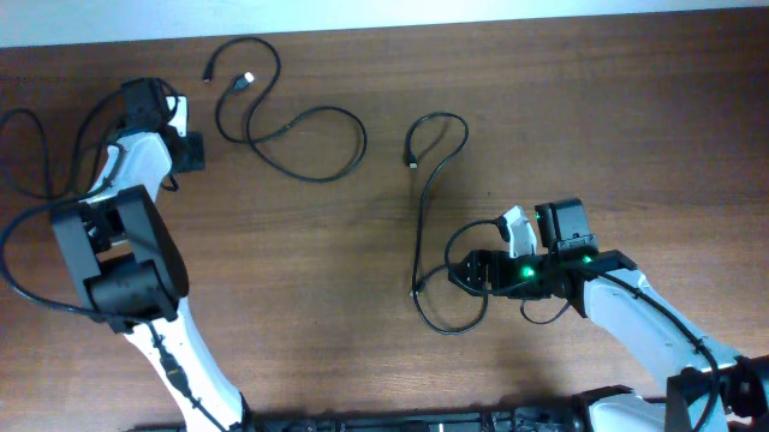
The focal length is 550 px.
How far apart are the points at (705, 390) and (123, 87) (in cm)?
77.7
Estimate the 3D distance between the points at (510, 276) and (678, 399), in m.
0.350
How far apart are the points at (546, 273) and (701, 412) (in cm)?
31.6
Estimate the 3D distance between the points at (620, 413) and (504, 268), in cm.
23.7
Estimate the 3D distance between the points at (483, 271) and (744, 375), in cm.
36.2
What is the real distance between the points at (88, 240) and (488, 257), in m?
0.507
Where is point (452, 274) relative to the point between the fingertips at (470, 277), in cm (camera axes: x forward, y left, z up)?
-3.9, 3.3, 1.0
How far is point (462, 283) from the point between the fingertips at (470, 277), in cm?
6.9
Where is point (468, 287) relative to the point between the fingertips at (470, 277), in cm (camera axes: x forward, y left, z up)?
-8.4, 1.7, -0.4
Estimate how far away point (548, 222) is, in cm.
71.7
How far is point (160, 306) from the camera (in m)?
0.558
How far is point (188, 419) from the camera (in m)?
0.651
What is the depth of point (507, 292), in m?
0.773
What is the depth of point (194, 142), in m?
0.909
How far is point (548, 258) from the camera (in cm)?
74.1
